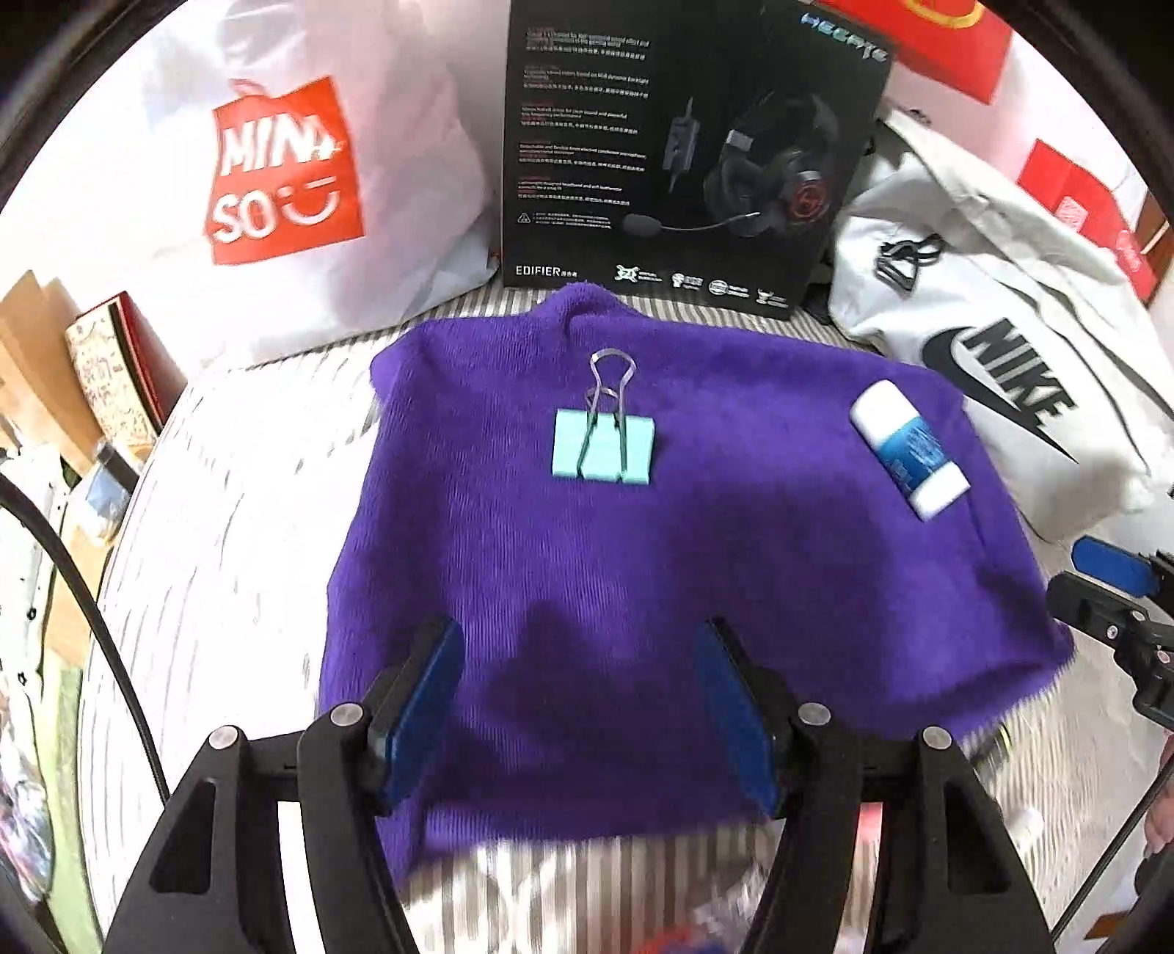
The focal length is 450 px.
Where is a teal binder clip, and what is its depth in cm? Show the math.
Pixel: (613, 448)
Opposite edges: (557, 410), (650, 418)
Span in the image = √((650 - 557)² + (418 - 410)²) = 93 px
Actual span ≈ 3.9 cm
Depth = focal length × actual span / span in the image = 450 × 3.9 / 93 = 18.9 cm
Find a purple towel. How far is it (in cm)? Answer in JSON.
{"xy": [768, 518], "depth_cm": 19.2}
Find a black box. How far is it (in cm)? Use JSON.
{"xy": [739, 137], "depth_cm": 17.3}
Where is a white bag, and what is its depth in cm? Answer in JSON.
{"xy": [344, 177], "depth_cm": 12.9}
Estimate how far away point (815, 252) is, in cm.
23.4
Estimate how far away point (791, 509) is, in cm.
19.5
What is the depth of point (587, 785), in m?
0.132
